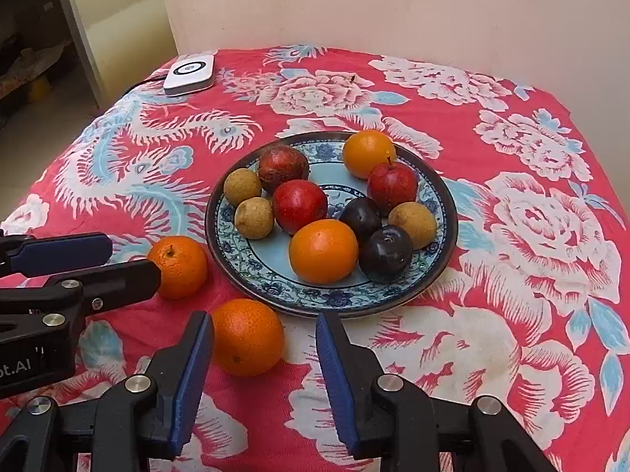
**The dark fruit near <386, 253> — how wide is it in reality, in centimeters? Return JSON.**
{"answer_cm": 2.8}

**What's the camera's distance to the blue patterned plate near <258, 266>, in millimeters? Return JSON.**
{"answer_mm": 183}

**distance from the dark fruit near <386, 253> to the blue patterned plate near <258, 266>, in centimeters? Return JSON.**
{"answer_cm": 6.9}

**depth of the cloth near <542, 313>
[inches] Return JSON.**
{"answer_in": 5.4}

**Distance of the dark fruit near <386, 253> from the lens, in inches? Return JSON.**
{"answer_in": 5.9}

